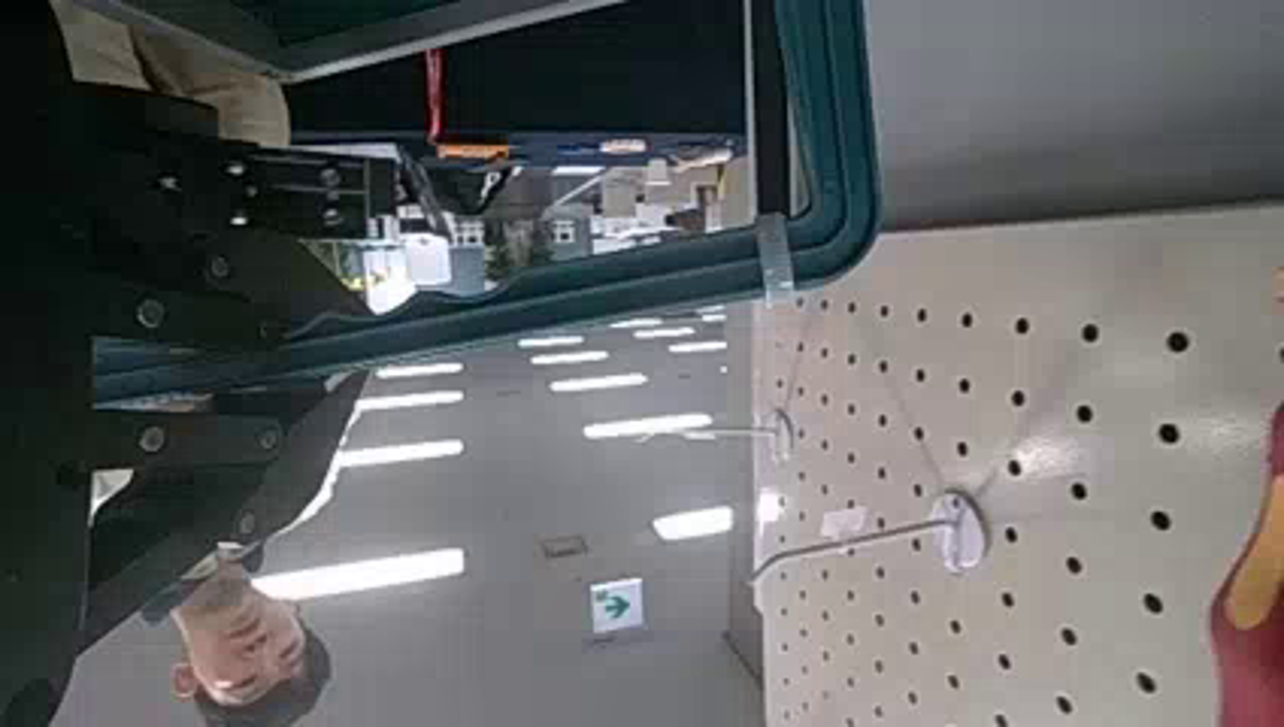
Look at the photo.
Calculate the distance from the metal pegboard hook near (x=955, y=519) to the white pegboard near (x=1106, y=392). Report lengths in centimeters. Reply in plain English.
~9.5 cm
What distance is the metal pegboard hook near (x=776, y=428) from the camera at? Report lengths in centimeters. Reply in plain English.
That's 46.2 cm.
